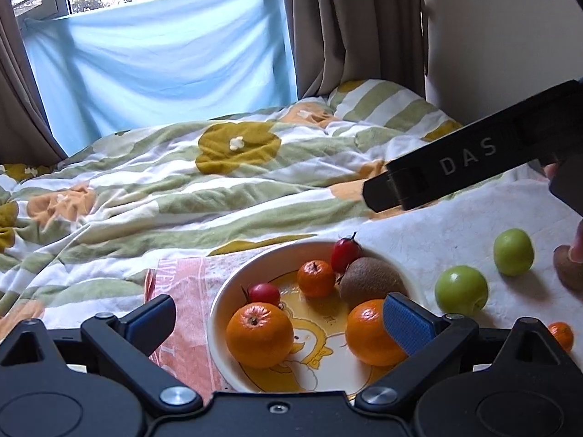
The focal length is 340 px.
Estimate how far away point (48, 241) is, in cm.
79.0
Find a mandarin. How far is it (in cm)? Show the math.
Pixel: (259, 333)
Edge pixels: (225, 335), (293, 335)
Apparent size = 293 − 225 = 68 px
Physical size ≈ 5.7 cm
Distance from the camera = focal length × physical size / apparent size = 340 × 5.7 / 68 = 28.5 cm
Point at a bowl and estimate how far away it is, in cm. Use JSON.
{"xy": [320, 362], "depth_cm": 28.1}
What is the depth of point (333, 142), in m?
0.922
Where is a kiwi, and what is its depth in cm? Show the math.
Pixel: (369, 277)
Edge pixels: (338, 287), (397, 272)
Apparent size = √((397 − 338)² + (287 − 272)²) = 61 px
Physical size ≈ 5.8 cm
Distance from the camera = focal length × physical size / apparent size = 340 × 5.8 / 61 = 32.3 cm
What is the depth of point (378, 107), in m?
1.131
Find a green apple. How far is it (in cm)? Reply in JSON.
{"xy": [460, 290], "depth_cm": 27.6}
